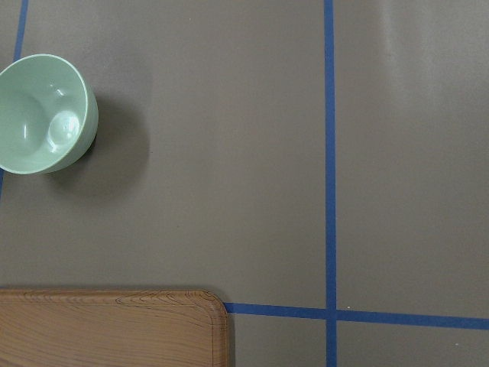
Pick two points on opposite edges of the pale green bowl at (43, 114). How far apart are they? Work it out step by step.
Physical size ≈ 13.3 cm
Edge pixels: (49, 54), (49, 172)
Size in pixels = 172 - 54 = 118 px
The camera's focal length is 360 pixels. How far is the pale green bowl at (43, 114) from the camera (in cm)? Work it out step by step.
Distance = focal length × physical size / size in pixels = 360 × 13.3 / 118 = 40.6 cm
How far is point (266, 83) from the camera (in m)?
0.396
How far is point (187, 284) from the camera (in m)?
0.377
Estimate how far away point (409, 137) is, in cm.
35.9
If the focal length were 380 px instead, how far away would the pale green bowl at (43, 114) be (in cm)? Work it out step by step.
Distance = focal length × physical size / size in pixels = 380 × 13.3 / 118 = 42.8 cm
